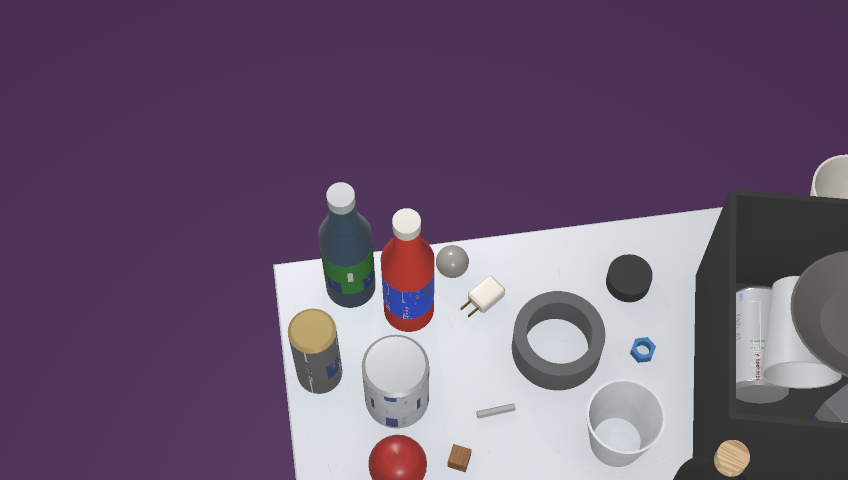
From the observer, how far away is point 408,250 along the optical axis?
152.8cm

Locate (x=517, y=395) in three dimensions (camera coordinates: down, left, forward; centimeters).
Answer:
(18.1, -10.9, 165.7)

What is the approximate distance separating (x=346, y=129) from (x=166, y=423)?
683 mm

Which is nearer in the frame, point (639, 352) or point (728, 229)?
point (728, 229)

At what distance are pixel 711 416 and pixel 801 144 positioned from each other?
1403 millimetres

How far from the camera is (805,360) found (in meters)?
1.52

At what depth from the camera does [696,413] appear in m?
1.62

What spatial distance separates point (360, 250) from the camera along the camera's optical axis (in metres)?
1.58

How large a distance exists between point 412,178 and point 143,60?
0.61 meters

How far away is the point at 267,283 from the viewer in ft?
8.75

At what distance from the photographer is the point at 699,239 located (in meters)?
1.75

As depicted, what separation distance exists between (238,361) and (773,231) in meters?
1.26

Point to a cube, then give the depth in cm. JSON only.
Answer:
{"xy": [459, 458], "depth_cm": 160.1}

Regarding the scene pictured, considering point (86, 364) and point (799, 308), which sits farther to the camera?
point (86, 364)

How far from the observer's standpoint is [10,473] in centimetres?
250.6

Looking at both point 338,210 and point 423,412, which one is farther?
point 423,412

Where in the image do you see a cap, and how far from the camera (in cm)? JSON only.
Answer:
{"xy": [629, 278], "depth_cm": 169.8}

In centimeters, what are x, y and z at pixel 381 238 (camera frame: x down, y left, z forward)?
(-0.3, 8.1, 271.0)

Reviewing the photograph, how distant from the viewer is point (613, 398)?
1.60m
